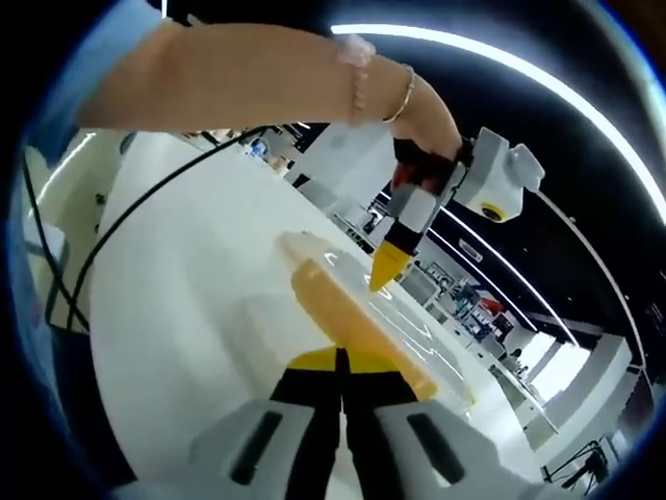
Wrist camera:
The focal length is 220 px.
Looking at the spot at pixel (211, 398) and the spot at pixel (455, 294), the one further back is the spot at pixel (455, 294).
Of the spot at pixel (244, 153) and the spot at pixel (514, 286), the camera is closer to the spot at pixel (244, 153).
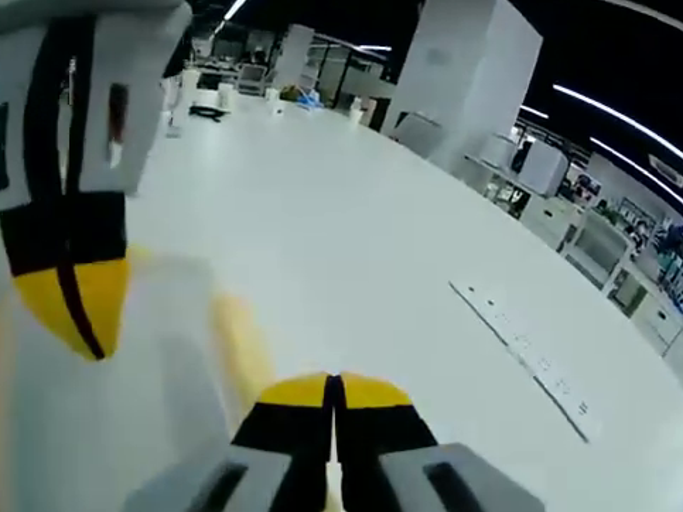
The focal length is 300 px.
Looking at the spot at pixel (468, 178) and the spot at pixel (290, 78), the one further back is the spot at pixel (290, 78).
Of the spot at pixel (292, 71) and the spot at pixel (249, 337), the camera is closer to the spot at pixel (249, 337).
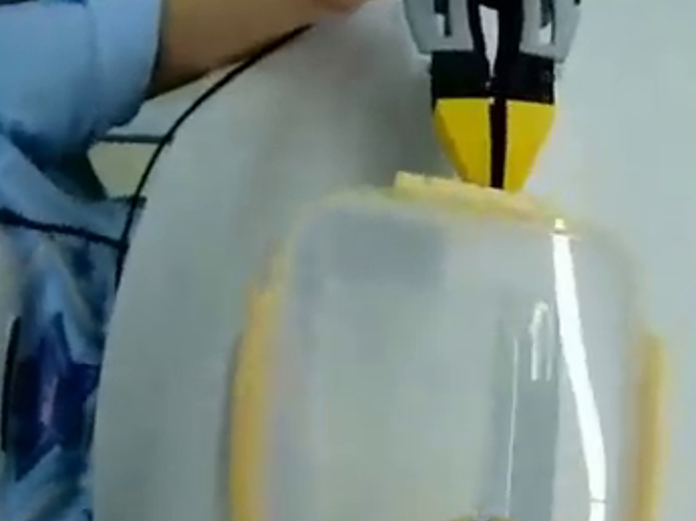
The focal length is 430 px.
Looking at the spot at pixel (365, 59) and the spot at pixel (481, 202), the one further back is the spot at pixel (365, 59).
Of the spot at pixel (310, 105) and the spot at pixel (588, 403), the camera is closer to the spot at pixel (588, 403).
